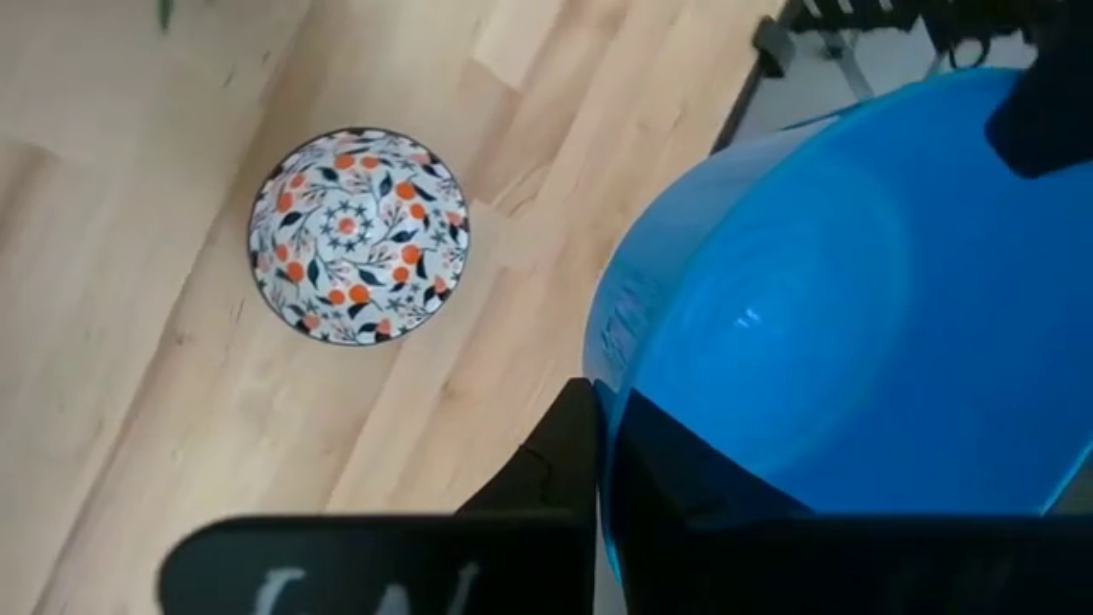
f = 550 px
required jaw opening for the floral bowl at x=357, y=238 (cm)	12
the blue bowl at x=856, y=325 → the wooden table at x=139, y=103 length (cm)	33
the wooden table distance from viewpoint (cm)	27
camera depth of the blue bowl at x=856, y=325 (cm)	15
